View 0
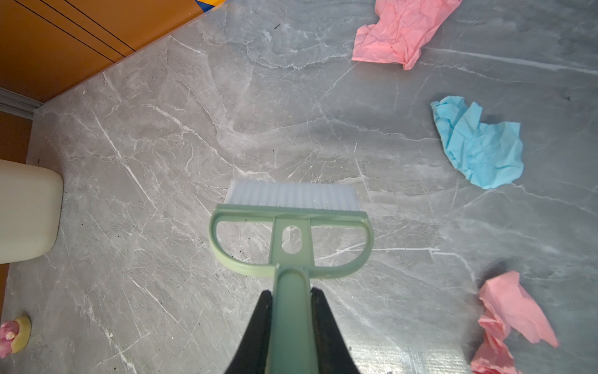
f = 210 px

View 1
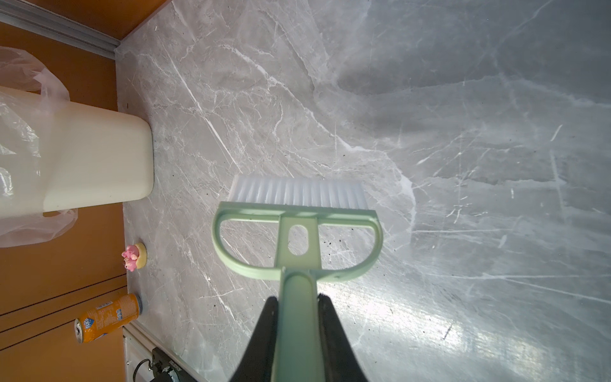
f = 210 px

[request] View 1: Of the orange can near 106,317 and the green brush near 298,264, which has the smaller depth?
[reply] The green brush is nearer.
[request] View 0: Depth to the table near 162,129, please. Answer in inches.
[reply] I'd say 14.9 inches.
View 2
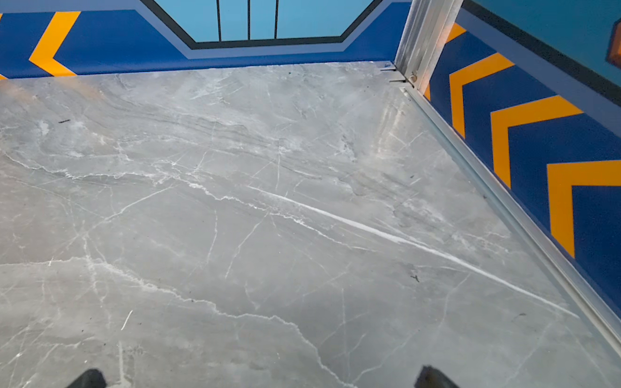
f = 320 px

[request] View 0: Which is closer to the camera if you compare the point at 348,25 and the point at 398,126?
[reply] I'd say the point at 398,126.
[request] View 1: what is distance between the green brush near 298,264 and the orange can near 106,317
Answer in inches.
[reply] Close to 25.9 inches.
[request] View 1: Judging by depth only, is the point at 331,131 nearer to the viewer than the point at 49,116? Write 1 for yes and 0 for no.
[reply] 1
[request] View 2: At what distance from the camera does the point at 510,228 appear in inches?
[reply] 10.7 inches.
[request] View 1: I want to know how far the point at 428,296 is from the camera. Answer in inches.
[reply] Roughly 8.1 inches.
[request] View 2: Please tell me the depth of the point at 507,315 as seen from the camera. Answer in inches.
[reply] Somewhere near 8.6 inches.
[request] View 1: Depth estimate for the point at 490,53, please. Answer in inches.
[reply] 6.8 inches, roughly.
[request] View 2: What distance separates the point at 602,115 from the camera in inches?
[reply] 11.6 inches from the camera.
